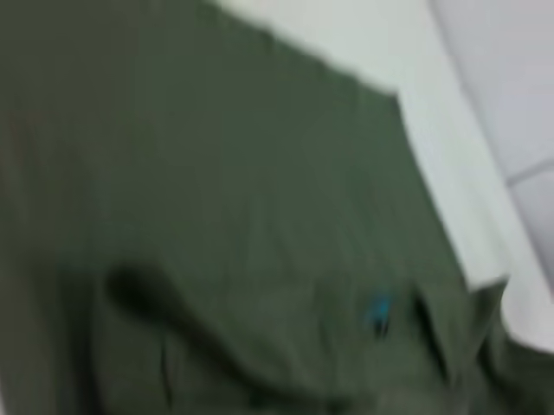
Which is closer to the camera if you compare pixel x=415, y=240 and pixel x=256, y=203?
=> pixel x=256, y=203
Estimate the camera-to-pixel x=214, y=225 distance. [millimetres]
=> 310 mm
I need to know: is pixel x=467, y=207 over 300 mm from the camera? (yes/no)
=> yes
